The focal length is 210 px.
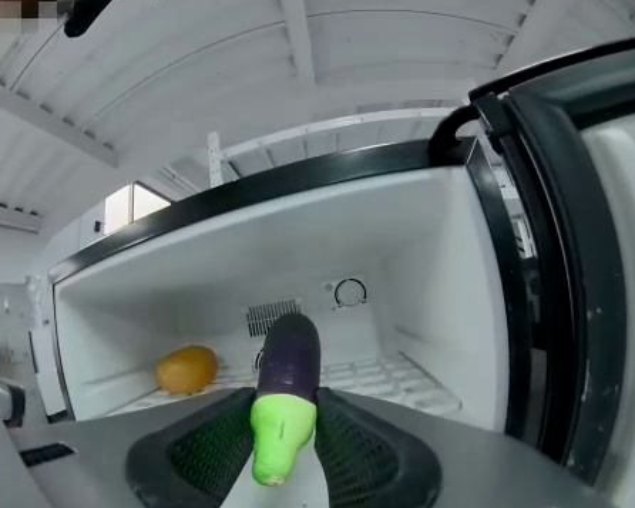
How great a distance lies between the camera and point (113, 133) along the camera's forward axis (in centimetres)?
128.0

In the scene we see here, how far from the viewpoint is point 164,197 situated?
15.751ft

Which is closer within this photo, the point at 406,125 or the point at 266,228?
the point at 266,228

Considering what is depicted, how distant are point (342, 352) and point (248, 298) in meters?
0.17

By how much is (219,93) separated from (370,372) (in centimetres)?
206.7

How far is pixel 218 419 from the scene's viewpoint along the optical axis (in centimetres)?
6.3

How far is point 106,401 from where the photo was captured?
0.452 feet

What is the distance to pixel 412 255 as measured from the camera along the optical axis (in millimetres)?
196

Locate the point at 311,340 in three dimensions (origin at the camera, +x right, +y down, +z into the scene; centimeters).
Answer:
(-0.3, 5.1, 12.0)

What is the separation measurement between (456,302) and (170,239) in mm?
195

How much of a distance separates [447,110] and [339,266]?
103.8 centimetres

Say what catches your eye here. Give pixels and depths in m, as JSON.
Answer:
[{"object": "eggplant", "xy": [288, 363], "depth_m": 0.104}, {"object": "orange fruit", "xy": [187, 369], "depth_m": 0.204}, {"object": "white shelf", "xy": [399, 377], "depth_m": 0.200}]

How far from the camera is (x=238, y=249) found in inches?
6.37

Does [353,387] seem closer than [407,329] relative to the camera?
Yes

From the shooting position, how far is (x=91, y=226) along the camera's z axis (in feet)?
8.01

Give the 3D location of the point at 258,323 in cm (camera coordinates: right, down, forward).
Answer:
(-9.0, 10.8, 31.1)

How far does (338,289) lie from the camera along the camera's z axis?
31.0cm

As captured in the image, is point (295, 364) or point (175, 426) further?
point (295, 364)
